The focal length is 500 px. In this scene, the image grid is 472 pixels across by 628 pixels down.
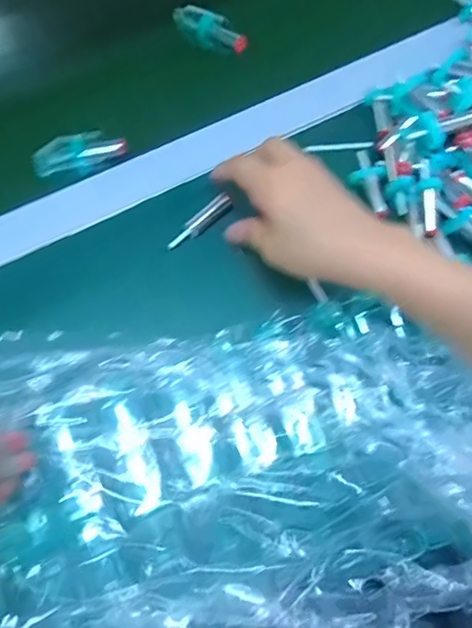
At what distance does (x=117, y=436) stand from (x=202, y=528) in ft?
0.290

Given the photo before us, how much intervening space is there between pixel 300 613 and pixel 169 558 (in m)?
0.090

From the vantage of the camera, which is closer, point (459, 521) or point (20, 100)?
point (459, 521)

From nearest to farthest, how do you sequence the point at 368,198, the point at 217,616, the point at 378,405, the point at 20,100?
the point at 217,616 → the point at 378,405 → the point at 368,198 → the point at 20,100

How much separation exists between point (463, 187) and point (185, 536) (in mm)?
346

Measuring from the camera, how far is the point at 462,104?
0.412m

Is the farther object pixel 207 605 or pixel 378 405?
pixel 378 405

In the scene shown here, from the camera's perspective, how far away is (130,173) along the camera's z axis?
737mm

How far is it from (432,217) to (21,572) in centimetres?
39.6

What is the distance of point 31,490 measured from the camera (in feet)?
1.141

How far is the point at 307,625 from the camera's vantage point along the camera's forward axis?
0.312 meters

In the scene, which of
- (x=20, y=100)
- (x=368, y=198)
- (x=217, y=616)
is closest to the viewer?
(x=217, y=616)

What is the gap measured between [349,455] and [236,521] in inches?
3.56

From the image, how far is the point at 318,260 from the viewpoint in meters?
0.344

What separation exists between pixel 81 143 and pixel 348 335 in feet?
0.931

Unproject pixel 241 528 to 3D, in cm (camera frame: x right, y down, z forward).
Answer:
(0.4, 14.6, 33.8)

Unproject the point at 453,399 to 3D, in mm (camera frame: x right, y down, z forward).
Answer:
(156, 61, 358)

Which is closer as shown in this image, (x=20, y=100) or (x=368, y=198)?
(x=368, y=198)

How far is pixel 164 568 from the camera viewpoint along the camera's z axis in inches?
12.77

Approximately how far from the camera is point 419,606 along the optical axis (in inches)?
12.55

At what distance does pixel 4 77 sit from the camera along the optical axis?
0.929 m

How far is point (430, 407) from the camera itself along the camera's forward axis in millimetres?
351

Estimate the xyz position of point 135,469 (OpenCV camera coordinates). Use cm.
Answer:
(-7.2, 11.1, 35.5)
